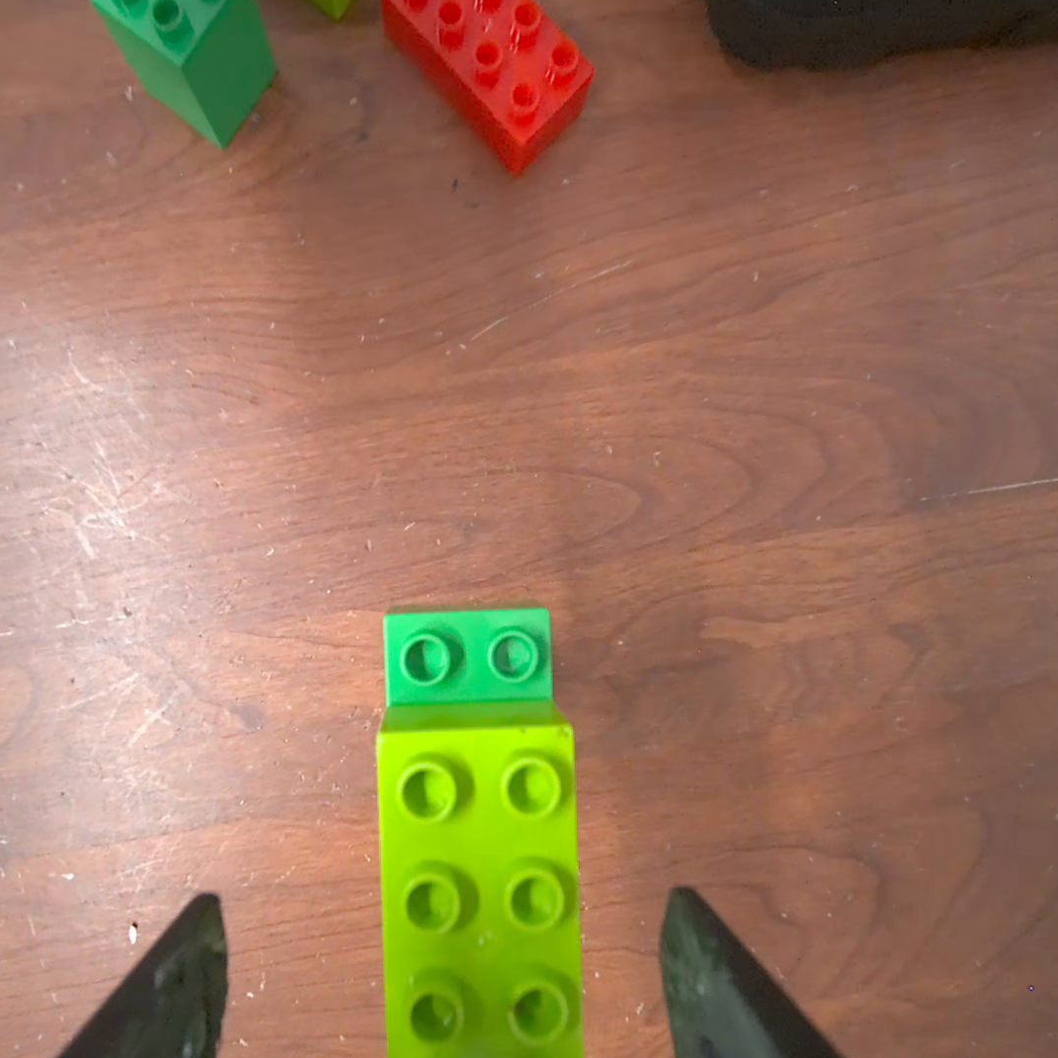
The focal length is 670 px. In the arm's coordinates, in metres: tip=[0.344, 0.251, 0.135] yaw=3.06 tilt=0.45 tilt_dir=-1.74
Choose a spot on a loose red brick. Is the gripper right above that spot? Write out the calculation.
Loose red brick: pixel (485, 63)
Going straight down, the gripper lands at: (450, 891)
Gap right in the picture ~ 0.014 m
Gap up in the picture ~ 0.190 m
Picture right, in the arm's axes = (cos(yaw), sin(yaw)) = (cos(3.06), sin(3.06)) = (-0.997, 0.082)
Picture up, in the arm's axes = (-sin(yaw), cos(yaw)) = (-0.082, -0.997)
Move = gap right * picture right + gap up * picture up = 0.014 * (-0.997, 0.082) + 0.190 * (-0.082, -0.997) = (-0.030, -0.188) m
New position = tip + move = (0.344, 0.251) + (-0.030, -0.188) = (0.314, 0.063) m
Distance to move = sqrt((-0.030)**2 + (-0.188)**2) = 0.190 m
Lined up (within 0.02 m)? 0.190 >= 0.02, so no
